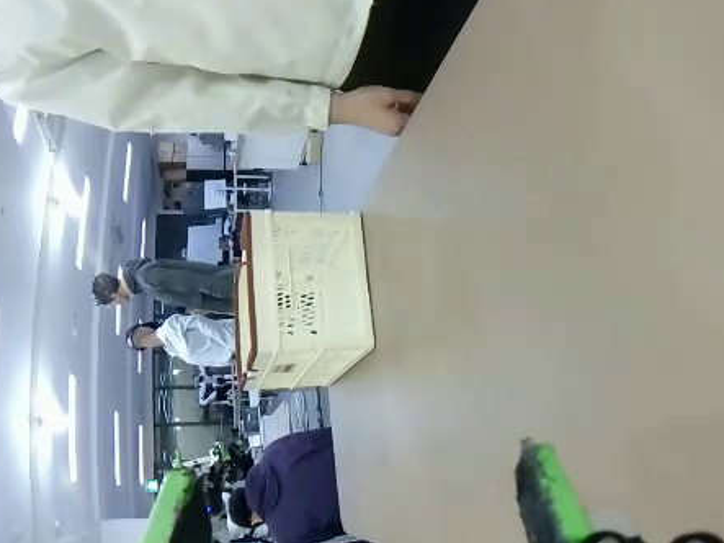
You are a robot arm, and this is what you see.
<question>Nearer to camera: the spot at pixel (x=283, y=468), or the Shopping basket at (x=308, y=301)?
A. the spot at pixel (x=283, y=468)
B. the Shopping basket at (x=308, y=301)</question>
<answer>B</answer>
<question>Work out how far the spot at pixel (x=435, y=180) is from the Shopping basket at (x=308, y=301).
A. 1 foot
B. 2 feet</question>
<answer>A</answer>
<question>Quick one: depth of the spot at pixel (x=265, y=157)?
A. 17 feet
B. 9 feet</question>
<answer>A</answer>
<question>How far back from the lens is the spot at pixel (x=71, y=201)?
A. 14 feet
B. 24 feet</question>
<answer>A</answer>
<question>The spot at pixel (x=435, y=180) closer than the spot at pixel (x=205, y=206)?
A. Yes
B. No</question>
<answer>A</answer>
<question>Find the distance between the spot at pixel (x=105, y=394) and the camera.
A. 26 feet
B. 8 feet
C. 15 feet</question>
<answer>C</answer>
<question>please estimate depth for the spot at pixel (x=121, y=154)
A. 8 feet
B. 16 feet</question>
<answer>B</answer>
<question>Please give distance of the spot at pixel (x=205, y=206) from the spot at pixel (x=71, y=201).
A. 4 feet
B. 9 feet
C. 2 feet</question>
<answer>A</answer>
